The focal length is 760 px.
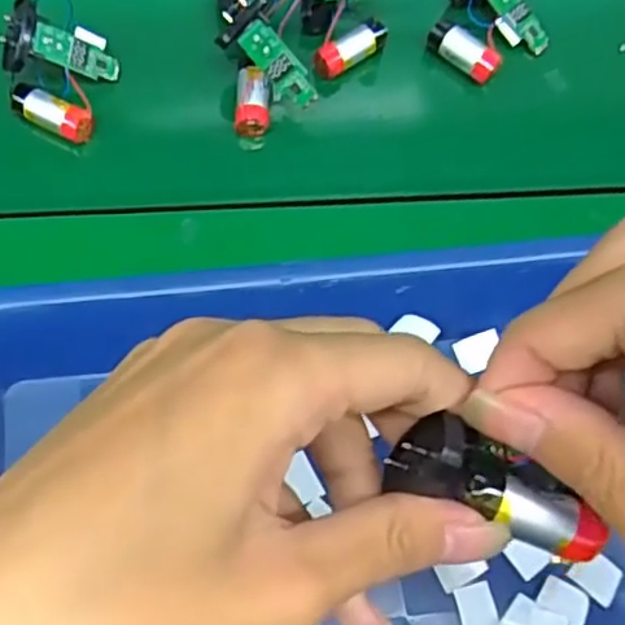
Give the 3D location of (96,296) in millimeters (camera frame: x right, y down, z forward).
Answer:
(-86, -6, 303)

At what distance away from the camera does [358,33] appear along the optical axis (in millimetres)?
376

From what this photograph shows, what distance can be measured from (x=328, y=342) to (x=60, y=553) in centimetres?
6.5

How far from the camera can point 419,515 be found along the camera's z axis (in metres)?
0.178

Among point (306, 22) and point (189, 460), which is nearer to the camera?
point (189, 460)

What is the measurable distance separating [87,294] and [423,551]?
183 millimetres

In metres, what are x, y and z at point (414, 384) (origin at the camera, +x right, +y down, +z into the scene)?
(0.023, 0.016, 0.173)

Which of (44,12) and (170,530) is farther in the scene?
(44,12)

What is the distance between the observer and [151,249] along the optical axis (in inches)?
14.05

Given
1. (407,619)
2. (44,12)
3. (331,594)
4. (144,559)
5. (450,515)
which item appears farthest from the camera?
(44,12)

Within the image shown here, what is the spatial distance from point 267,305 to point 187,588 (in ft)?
0.581

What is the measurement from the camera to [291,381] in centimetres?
14.7

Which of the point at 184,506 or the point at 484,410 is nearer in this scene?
the point at 184,506

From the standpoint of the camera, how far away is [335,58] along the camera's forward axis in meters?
0.371

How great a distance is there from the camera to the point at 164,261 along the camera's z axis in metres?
0.357

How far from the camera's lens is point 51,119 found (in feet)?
1.152

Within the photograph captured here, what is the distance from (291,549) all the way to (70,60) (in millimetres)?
282

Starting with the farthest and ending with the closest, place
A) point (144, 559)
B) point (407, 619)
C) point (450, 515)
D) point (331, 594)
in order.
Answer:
1. point (407, 619)
2. point (450, 515)
3. point (331, 594)
4. point (144, 559)

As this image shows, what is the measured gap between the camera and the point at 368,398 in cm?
16.3

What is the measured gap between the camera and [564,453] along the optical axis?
0.168 m

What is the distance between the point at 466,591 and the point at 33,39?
0.990 feet

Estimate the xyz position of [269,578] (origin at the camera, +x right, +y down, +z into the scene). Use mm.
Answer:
(-9, 52, 149)

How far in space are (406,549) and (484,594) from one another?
144 mm
